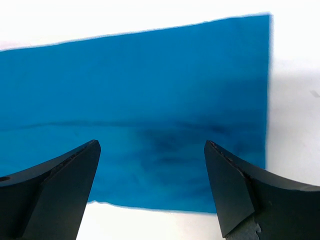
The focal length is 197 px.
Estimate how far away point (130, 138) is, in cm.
22.8
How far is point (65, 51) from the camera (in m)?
0.218
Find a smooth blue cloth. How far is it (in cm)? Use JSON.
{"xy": [150, 100], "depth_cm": 20.9}
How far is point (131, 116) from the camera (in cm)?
22.0
